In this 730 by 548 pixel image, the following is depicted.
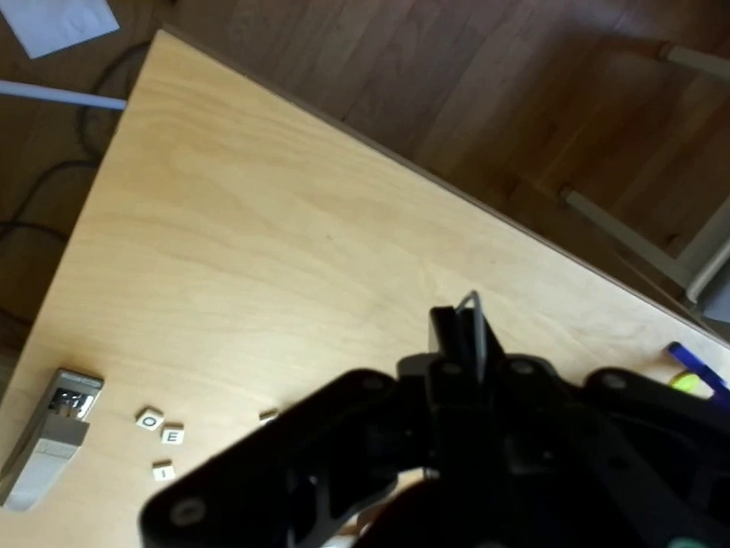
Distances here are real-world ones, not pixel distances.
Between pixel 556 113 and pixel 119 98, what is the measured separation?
3.168 feet

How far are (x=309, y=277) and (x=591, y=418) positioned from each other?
37.8 centimetres

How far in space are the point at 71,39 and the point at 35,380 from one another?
77.7 centimetres

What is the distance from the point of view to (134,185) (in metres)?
0.400

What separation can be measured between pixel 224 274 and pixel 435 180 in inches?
7.39

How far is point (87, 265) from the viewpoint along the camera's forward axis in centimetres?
42.3

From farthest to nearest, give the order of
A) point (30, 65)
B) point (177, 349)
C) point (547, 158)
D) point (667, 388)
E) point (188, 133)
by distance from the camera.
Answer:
point (547, 158) → point (30, 65) → point (177, 349) → point (188, 133) → point (667, 388)

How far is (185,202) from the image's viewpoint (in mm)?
413

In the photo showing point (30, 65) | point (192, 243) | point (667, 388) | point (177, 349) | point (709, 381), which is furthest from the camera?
point (30, 65)

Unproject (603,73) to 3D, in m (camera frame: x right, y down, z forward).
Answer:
(0.557, -0.469, 1.315)

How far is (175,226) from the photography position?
421 millimetres

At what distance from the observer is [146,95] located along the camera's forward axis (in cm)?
37.1

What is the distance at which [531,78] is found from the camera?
1.275 metres

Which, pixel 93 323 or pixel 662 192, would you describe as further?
pixel 662 192

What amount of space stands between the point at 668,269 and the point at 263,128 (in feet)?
2.938

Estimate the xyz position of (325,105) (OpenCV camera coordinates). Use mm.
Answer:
(-84, -358, 1187)

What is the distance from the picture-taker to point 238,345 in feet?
1.606

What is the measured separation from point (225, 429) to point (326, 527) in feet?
1.508

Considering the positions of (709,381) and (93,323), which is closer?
(93,323)

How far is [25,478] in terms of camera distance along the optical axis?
1.514 ft

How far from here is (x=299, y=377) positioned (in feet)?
1.717

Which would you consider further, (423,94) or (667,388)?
(423,94)

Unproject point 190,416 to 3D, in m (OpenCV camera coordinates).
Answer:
(-0.163, 0.133, 0.519)
